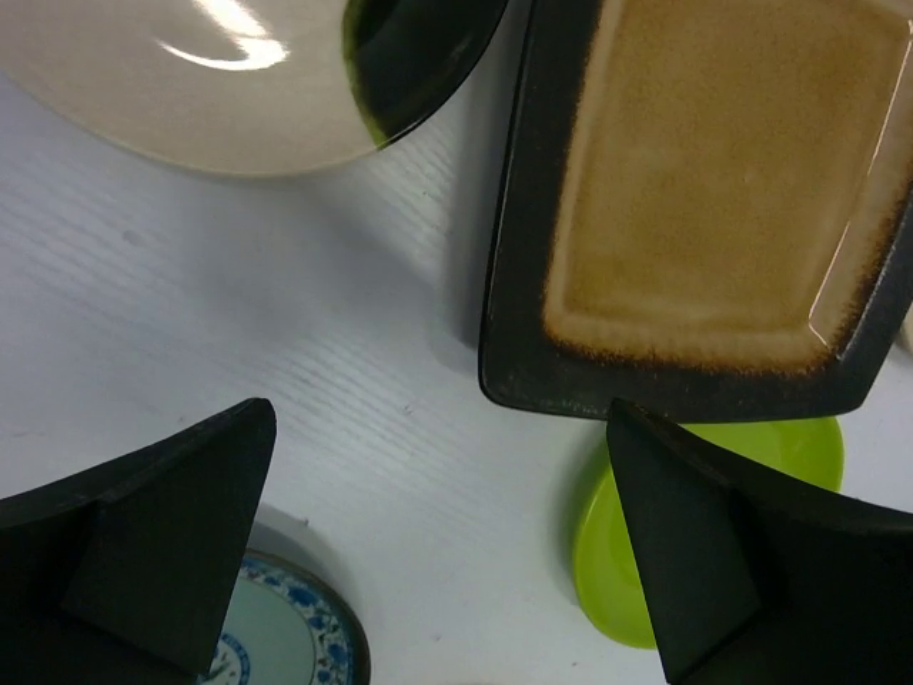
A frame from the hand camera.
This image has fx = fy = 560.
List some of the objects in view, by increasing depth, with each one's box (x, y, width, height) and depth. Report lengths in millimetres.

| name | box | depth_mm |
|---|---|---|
| beige and black plate | [0, 0, 506, 176] | 149 |
| brown square plate | [479, 0, 434, 421] | 211 |
| blue floral plate | [198, 552, 171, 133] | 215 |
| green bowl | [572, 418, 271, 230] | 266 |

